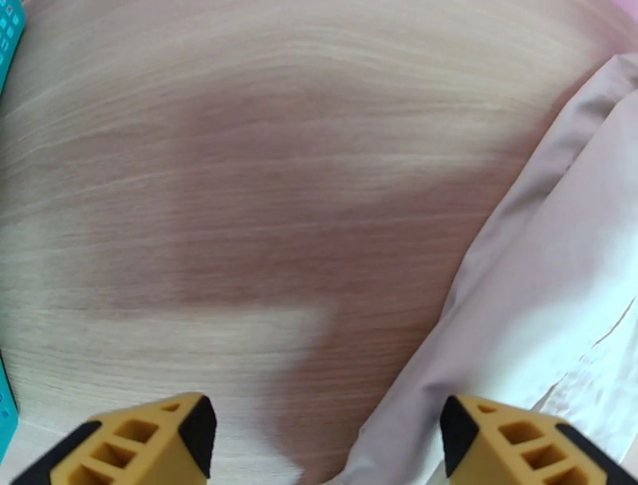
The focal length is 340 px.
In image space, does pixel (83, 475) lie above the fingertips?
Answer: No.
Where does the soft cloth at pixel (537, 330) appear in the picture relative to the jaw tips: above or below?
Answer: In the picture, the soft cloth at pixel (537, 330) is above the jaw tips.
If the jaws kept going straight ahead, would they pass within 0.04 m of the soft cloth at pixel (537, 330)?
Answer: No.
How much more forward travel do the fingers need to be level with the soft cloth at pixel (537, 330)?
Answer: 0.015 m along the approach axis.
